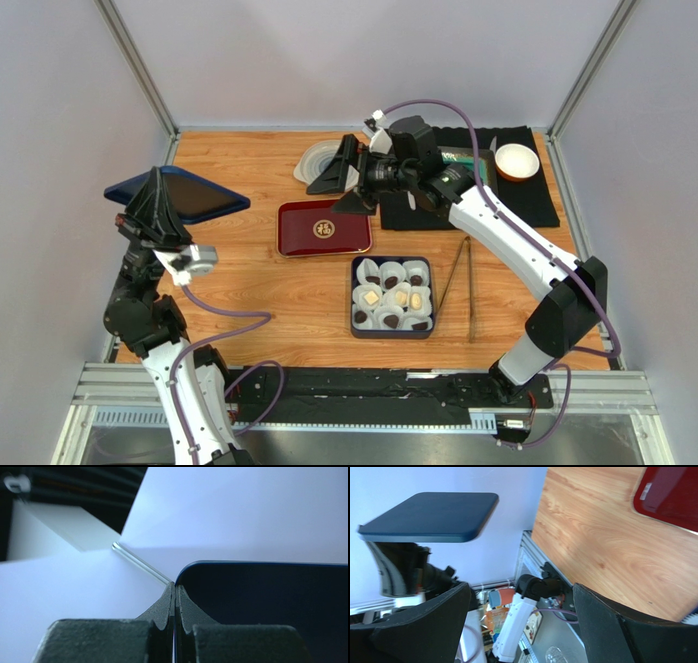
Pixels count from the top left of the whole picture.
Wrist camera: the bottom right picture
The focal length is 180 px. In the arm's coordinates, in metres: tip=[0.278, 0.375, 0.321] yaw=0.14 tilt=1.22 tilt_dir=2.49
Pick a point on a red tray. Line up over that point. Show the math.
Red tray: at (673, 495)
Spot straight below the gripper: (686, 560)
Gap right in the image ≈ -0.026 m
Gap up in the image ≈ 0.108 m
Image right, in the arm's axes = (cos(yaw), sin(yaw)) = (cos(0.14), sin(0.14)) = (0.990, 0.140)
Image up, in the arm's axes = (-sin(yaw), cos(yaw)) = (-0.140, 0.990)
Move = gap right × image right + gap up × image up = -0.026 × (0.990, 0.140) + 0.108 × (-0.140, 0.990) = (-0.041, 0.103) m
Goal = tip + move = (0.278, 0.375) + (-0.041, 0.103) = (0.237, 0.478) m
Distance to move = √((-0.041)² + 0.103²) = 0.111 m
Lined up already (within 0.02 m)? 0.111 ≥ 0.02, so no
